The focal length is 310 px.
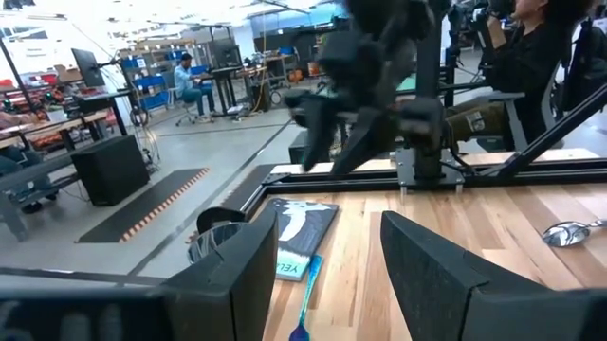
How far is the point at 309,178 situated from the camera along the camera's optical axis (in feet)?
2.479

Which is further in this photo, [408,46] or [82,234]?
[82,234]

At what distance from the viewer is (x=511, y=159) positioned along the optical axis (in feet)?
1.949

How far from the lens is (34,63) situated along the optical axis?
14.305 ft

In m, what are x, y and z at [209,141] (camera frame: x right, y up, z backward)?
(-1.444, 0.472, -4.605)

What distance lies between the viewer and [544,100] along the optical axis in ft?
5.230

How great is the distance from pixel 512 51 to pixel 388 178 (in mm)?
1256

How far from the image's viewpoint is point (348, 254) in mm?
490

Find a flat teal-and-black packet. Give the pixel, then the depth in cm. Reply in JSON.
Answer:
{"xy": [298, 225], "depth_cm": 57.8}

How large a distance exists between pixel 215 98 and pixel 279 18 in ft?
5.861

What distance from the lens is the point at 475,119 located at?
1.786 m

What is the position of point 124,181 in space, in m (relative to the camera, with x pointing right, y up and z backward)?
(-1.846, -0.086, -3.116)

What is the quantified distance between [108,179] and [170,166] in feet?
3.114

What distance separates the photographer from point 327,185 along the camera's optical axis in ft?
2.305

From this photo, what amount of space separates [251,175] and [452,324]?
314.3cm

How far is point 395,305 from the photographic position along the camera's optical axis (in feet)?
1.260

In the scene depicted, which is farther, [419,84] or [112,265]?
[112,265]

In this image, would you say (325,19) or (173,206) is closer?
(173,206)
